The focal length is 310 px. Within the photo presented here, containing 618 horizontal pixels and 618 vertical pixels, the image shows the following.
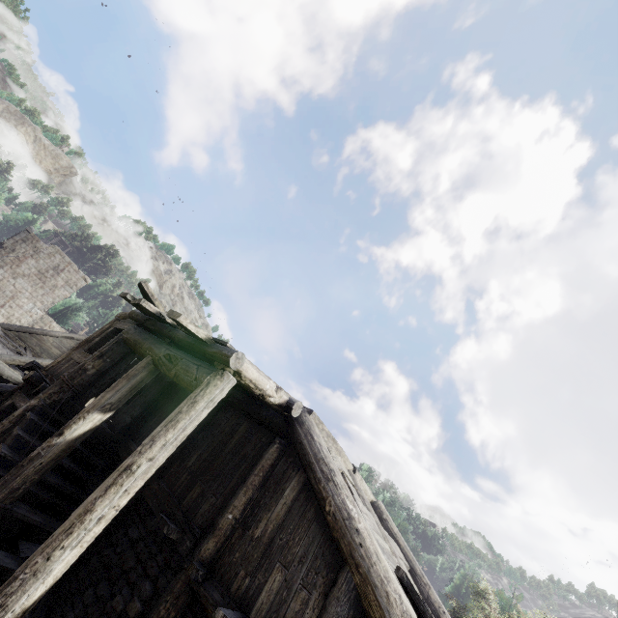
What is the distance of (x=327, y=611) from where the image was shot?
3.92m

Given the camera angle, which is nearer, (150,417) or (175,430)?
(175,430)

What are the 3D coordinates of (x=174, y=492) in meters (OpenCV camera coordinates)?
(-2.77, 3.78, 6.35)

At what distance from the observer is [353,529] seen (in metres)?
4.52

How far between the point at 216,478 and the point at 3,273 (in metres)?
30.2

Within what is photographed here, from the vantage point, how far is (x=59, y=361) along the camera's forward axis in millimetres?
8930

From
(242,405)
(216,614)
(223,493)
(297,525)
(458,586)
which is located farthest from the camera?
(458,586)

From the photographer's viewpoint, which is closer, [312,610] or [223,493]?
[312,610]

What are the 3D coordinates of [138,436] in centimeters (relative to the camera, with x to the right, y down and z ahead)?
(-452, 340, 820)

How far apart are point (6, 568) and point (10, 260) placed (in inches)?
1146

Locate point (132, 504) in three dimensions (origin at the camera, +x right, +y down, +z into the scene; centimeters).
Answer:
(-369, 410, 647)

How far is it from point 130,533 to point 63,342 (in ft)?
72.0

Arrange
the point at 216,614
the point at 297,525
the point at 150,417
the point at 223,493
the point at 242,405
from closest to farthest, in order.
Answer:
the point at 216,614
the point at 297,525
the point at 223,493
the point at 242,405
the point at 150,417

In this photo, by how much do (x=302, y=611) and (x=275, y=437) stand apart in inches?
106

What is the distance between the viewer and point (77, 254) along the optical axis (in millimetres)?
65750

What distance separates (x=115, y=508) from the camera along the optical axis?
4.10 meters

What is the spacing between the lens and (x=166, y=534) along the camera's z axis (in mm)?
5246

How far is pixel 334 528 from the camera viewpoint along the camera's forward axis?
4621mm

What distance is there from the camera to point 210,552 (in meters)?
5.07

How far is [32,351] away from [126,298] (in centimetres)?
2040

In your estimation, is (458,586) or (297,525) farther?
(458,586)

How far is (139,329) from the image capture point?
7.97m

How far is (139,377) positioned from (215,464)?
242 centimetres
